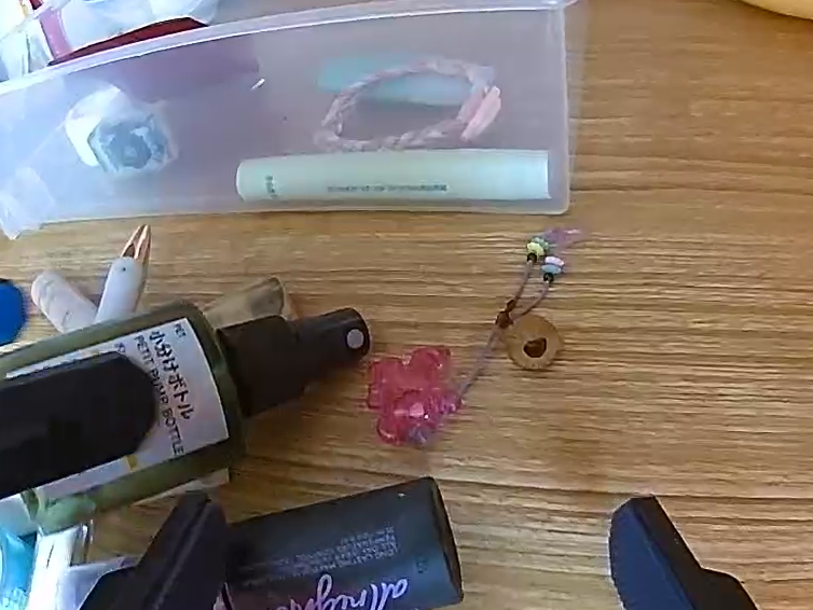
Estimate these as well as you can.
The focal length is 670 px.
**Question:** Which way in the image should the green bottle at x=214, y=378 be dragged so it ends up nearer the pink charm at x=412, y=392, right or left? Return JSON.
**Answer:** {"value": "right"}

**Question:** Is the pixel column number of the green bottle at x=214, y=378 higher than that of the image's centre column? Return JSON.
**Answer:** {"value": "no"}

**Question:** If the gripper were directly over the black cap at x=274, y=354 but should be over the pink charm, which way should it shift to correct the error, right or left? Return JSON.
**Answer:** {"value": "right"}

